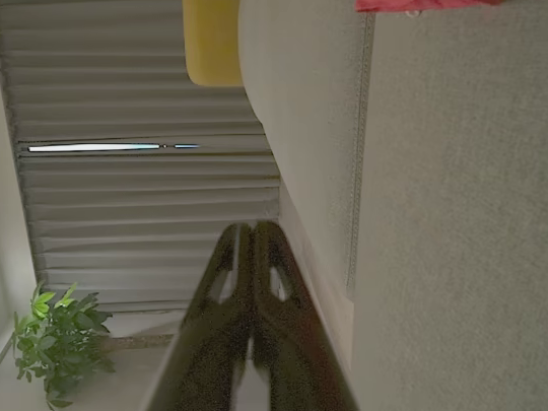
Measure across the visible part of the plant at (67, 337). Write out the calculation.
Physical size ≈ 70.3 cm
Edge pixels: (18, 377), (102, 311)
Apparent size = √((102 − 18)² + (377 − 311)²) = 107 px
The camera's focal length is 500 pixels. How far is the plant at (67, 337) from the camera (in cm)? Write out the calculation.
Depth = focal length × physical size ÷ apparent size = 500 × 70.3 ÷ 107 = 328.5 cm
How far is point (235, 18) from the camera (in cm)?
262.8
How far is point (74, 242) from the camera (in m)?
3.995
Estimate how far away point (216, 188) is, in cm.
390.1
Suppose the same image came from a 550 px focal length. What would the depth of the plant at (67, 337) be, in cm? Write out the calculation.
Depth = focal length × physical size ÷ apparent size = 550 × 70.3 ÷ 107 = 361.4 cm
